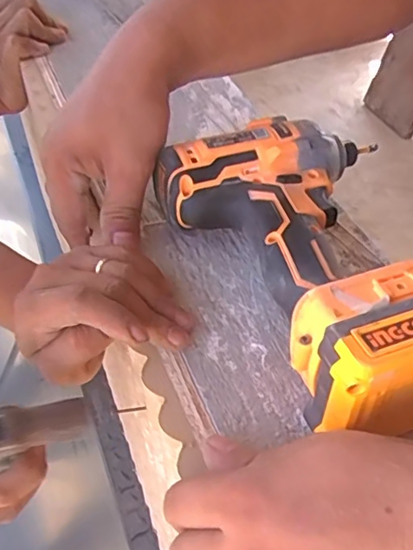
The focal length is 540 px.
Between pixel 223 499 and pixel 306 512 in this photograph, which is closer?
pixel 306 512

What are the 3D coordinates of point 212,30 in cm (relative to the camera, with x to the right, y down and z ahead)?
(0.4, -15.2, 36.3)

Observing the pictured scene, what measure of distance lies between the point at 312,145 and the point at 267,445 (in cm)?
20.6

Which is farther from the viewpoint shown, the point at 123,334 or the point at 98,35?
the point at 98,35

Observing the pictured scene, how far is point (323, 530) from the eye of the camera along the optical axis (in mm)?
183

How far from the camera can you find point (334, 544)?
180 millimetres

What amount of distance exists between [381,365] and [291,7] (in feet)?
0.862

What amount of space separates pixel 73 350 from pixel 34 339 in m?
0.028

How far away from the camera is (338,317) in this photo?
0.245m

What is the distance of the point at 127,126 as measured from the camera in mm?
354

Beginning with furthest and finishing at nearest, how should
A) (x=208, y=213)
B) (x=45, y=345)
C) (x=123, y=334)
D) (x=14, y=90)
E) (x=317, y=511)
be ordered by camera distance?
(x=14, y=90)
(x=208, y=213)
(x=45, y=345)
(x=123, y=334)
(x=317, y=511)

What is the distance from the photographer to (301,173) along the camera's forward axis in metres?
0.368

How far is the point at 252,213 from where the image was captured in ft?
1.111

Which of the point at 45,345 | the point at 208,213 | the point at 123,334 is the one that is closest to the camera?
the point at 123,334

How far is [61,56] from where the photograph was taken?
0.604 meters

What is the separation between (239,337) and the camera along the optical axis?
1.059 ft

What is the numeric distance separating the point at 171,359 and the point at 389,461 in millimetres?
146

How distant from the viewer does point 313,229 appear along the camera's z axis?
32.2cm

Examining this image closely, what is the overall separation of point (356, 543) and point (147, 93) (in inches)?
11.26

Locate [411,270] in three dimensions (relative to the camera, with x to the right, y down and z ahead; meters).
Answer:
(0.103, -0.001, 0.268)

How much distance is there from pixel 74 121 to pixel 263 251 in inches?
6.00

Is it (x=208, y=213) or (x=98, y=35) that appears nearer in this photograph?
(x=208, y=213)

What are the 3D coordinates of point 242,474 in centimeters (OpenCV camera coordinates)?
(1.5, 8.2, 21.2)
